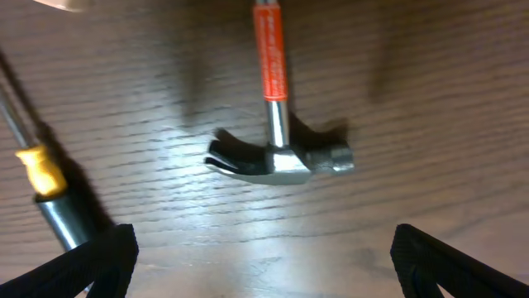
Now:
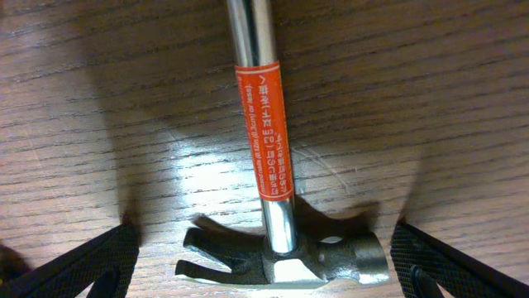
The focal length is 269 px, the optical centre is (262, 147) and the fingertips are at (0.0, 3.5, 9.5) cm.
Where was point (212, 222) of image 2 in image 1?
[228, 135]
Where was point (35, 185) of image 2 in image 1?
[101, 104]
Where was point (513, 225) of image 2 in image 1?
[440, 138]
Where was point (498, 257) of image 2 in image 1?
[432, 167]
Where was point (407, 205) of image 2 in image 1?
[367, 121]
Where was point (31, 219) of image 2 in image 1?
[94, 134]
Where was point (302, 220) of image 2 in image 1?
[294, 132]
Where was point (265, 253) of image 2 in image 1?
[267, 152]
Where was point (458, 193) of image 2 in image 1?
[402, 111]
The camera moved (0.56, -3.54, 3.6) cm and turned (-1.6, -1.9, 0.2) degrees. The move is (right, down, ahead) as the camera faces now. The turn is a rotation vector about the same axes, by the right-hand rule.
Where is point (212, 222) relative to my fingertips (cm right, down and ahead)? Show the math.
Same point in image 1: (228, 135)
Lens distortion: small
With the camera's turn undone = (228, 135) rotated by (1.6, 1.9, -0.2) degrees = (237, 128)
Disparity in y = 128 − 222 = -94 px
Pixels from centre = 128 − 147 = -19 px
Depth = (focal length × move down − pixels from centre × move ahead) / disparity = (269 × (-3.54) − (-19) × 3.6) / (-94) = (-952.26 − (-68.4)) / (-94) = -883.86 / (-94) = 9.4 cm
Right of the camera = (x − centre x) × depth / focal length = (212 − 262) × 9.4 / 269 = -1.7 cm
Down from the camera = (y − centre y) × depth / focal length = (222 − 147) × 9.4 / 269 = 2.6 cm
From the fingertips = (right, down, depth) − fingertips = (-1.7, 2.6, 9.4) − (0.0, 3.5, 9.5) = (-1.7, -0.9, -0.1) cm
Between the fingers? yes
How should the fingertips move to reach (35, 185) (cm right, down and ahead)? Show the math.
Same point in image 1: (101, 104)
Lens distortion: small
With the camera's turn undone = (101, 104) rotated by (1.6, 1.9, -0.2) degrees = (112, 98)
Disparity in y = 98 − 185 = -87 px
Pixels from centre = 98 − 147 = -49 px
Depth = (focal length × move down − pixels from centre × move ahead) / disparity = (269 × (-3.54) − (-49) × 3.6) / (-87) = (-952.26 − (-176.4)) / (-87) = -775.86 / (-87) = 8.9 cm
Right of the camera = (x − centre x) × depth / focal length = (35 − 262) × 8.9 / 269 = -7.5 cm
Down from the camera = (y − centre y) × depth / focal length = (185 − 147) × 8.9 / 269 = 1.3 cm
From the fingertips = (right, down, depth) − fingertips = (-7.5, 1.3, 8.9) − (0.0, 3.5, 9.5) = (-7.5, -2.2, -0.6) cm
Between the fingers? no
